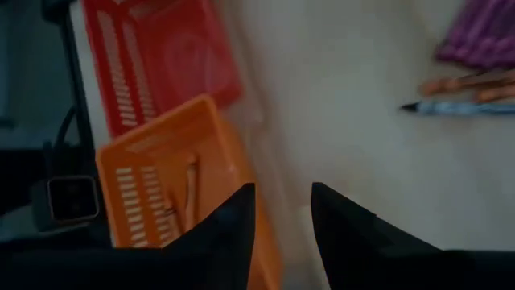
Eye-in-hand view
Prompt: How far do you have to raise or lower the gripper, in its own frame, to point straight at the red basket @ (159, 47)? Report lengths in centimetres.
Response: The gripper should go 5.6 centimetres up.

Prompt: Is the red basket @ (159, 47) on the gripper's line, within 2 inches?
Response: no

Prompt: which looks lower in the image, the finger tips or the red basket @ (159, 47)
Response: The finger tips are lower in the image.

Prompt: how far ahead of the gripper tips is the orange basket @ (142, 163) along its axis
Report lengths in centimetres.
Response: Looks like 12.2 centimetres.

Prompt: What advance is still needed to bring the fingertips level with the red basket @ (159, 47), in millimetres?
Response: 191 millimetres more.

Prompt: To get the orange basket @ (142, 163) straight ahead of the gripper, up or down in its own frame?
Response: It's down in the gripper's frame.

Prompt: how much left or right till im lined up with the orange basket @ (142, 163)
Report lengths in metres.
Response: 0.117 metres left, roughly.

